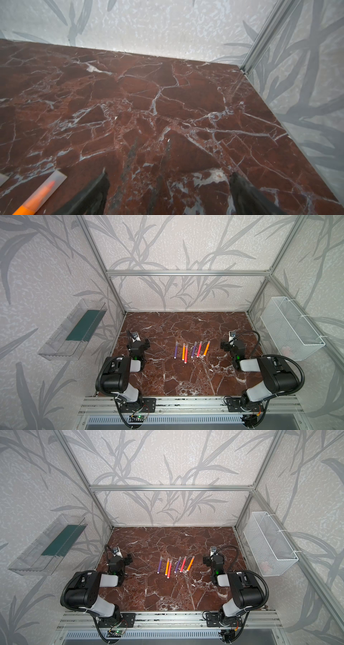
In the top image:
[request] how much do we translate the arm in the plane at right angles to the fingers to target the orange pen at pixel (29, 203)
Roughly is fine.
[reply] Left: 141mm / down: 50mm
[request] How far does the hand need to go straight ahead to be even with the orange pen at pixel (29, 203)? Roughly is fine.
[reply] About 9mm
